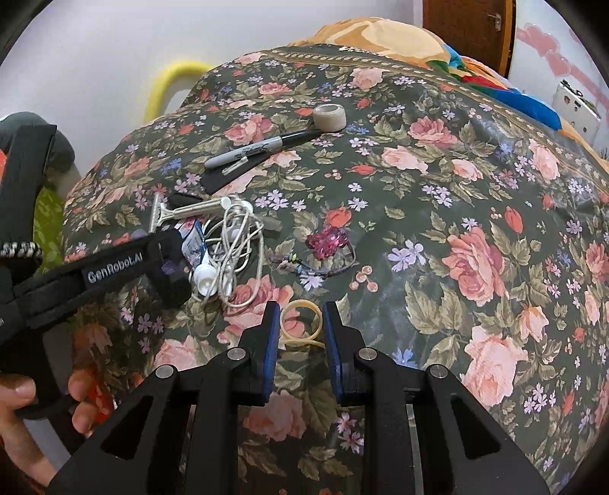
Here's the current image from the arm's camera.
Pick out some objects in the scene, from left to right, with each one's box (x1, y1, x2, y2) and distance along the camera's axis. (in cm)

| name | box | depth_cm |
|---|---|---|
| white razor | [148, 193, 232, 233] | 20.0 |
| white cable | [202, 195, 264, 309] | 16.5 |
| gray marker pen | [204, 130, 322, 169] | 22.8 |
| purple beaded hair tie | [269, 225, 356, 278] | 16.5 |
| white tape roll | [313, 104, 346, 133] | 22.8 |

